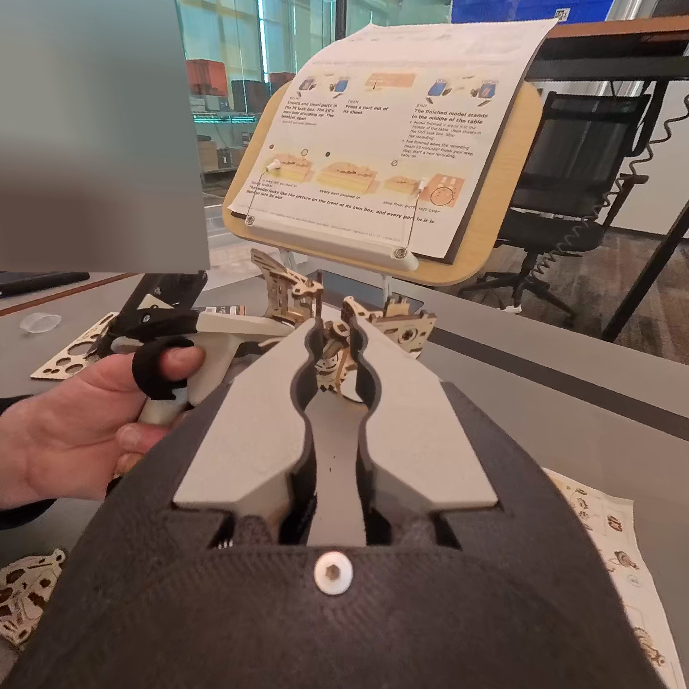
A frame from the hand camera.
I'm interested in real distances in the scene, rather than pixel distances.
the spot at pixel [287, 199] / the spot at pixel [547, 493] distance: 405 mm
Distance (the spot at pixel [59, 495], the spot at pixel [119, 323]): 119 mm
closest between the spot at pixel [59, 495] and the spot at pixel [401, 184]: the spot at pixel [59, 495]
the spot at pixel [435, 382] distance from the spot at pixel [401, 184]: 320 mm
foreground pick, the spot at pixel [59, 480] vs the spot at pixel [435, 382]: the spot at pixel [435, 382]
